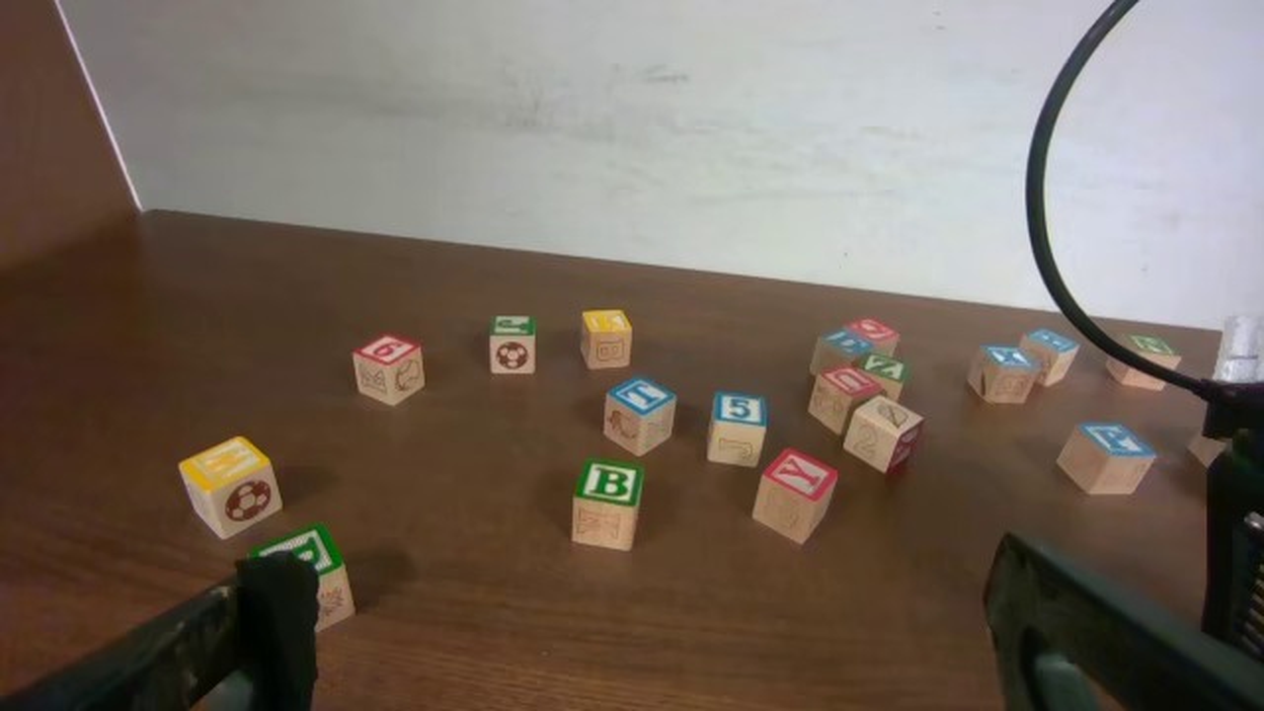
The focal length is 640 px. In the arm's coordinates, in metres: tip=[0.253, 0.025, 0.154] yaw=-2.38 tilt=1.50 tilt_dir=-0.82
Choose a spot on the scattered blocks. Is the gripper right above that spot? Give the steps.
Scattered blocks: at (607, 502)
Going straight down, the gripper lands: below the image
Error right in the image ≈ 0.000 m
Error up in the image ≈ 0.163 m
Image right, in the arm's axes = (cos(yaw), sin(yaw)) = (cos(-2.38), sin(-2.38)) = (-0.724, -0.690)
Image up, in the arm's axes = (-sin(yaw), cos(yaw)) = (0.690, -0.724)
Move = error right × image right + error up × image up = 0.000 × (-0.724, -0.690) + 0.163 × (0.690, -0.724) = (0.112, -0.118) m
New position = tip + move = (0.253, 0.025) + (0.112, -0.118) = (0.365, -0.093) m
Distance to move = √(0.112² + (-0.118)²) = 0.163 m
Lined up (within 0.02 m)? 0.163 ≥ 0.02, so no
